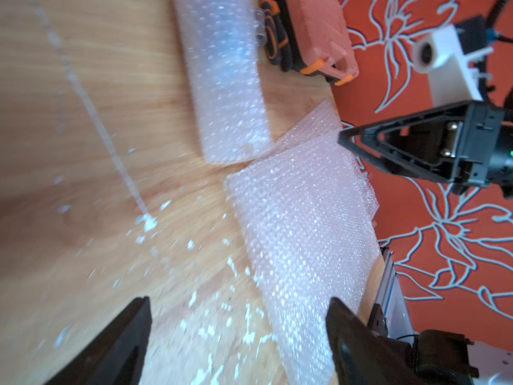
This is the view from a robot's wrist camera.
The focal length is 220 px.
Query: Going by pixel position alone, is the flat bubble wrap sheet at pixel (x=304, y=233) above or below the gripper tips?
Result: above
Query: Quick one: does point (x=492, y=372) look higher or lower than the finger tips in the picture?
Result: lower
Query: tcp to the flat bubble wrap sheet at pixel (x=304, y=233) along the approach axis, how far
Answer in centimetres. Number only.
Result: 20.3
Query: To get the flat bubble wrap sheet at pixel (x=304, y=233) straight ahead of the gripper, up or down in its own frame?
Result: down
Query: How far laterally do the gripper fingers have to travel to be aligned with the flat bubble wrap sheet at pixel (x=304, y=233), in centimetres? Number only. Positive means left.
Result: -10.1
